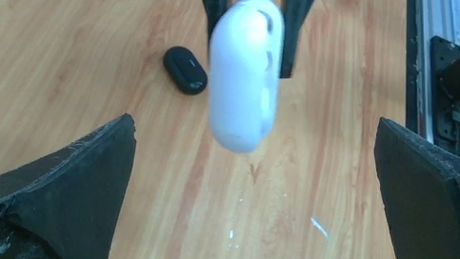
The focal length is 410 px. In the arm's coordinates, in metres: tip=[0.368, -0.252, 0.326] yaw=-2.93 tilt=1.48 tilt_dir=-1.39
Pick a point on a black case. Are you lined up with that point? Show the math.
Black case: pixel (185, 69)
Spot straight below the gripper: (239, 148)
Offset right in the picture ≈ -0.005 m
Offset up in the picture ≈ 0.208 m
Picture right, in the arm's axes = (cos(yaw), sin(yaw)) = (cos(-2.93), sin(-2.93)) = (-0.978, -0.210)
Picture up, in the arm's axes = (-sin(yaw), cos(yaw)) = (0.210, -0.978)
Move = offset right × picture right + offset up × picture up = -0.005 × (-0.978, -0.210) + 0.208 × (0.210, -0.978) = (0.049, -0.202) m
Goal = tip + move = (0.368, -0.252) + (0.049, -0.202) = (0.417, -0.454) m
Length of the move = √(0.049² + (-0.202)²) = 0.208 m
Lined up (within 0.02 m)? 0.208 ≥ 0.02, so no
